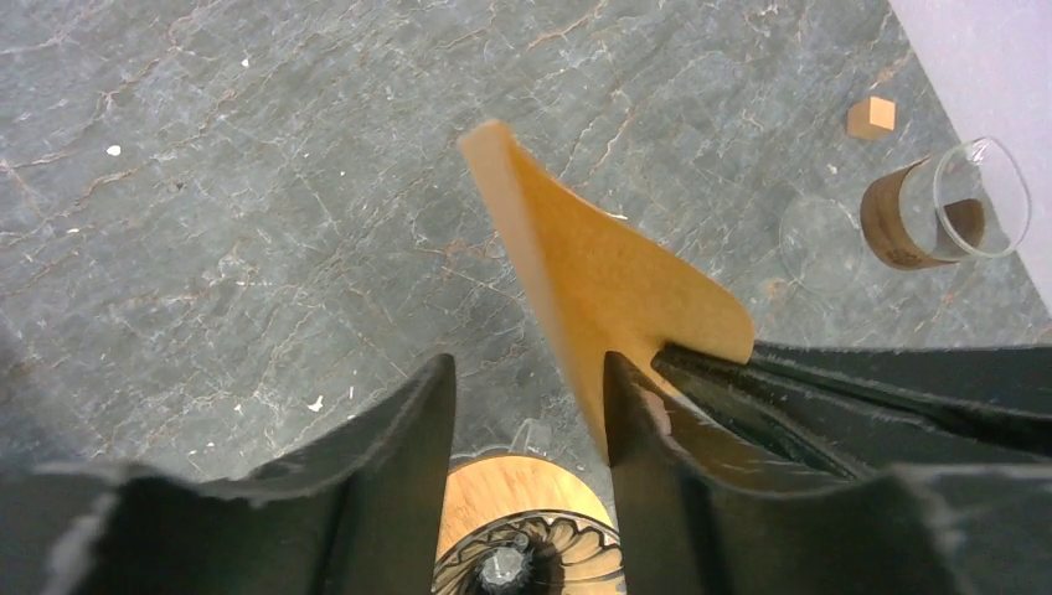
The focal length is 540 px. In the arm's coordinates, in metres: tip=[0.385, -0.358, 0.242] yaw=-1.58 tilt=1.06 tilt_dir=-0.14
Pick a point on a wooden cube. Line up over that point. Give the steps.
Wooden cube: at (871, 114)
Where the gripper would land: (456, 379)
Error right in the picture ≈ 0.340 m
Error up in the picture ≈ 0.217 m
Picture right, in the arm's axes = (cos(yaw), sin(yaw)) = (cos(-1.58), sin(-1.58)) = (-0.009, -1.000)
Picture up, in the arm's axes = (-sin(yaw), cos(yaw)) = (1.000, -0.009)
Move = error right · picture right + error up · picture up = 0.340 · (-0.009, -1.000) + 0.217 · (1.000, -0.009) = (0.214, -0.342) m
Target = tip + move = (0.385, -0.358) + (0.214, -0.342) = (0.599, -0.700) m
Length of the move = √(0.214² + (-0.342)²) = 0.403 m
Already lined up (within 0.02 m)? 0.403 ≥ 0.02, so no
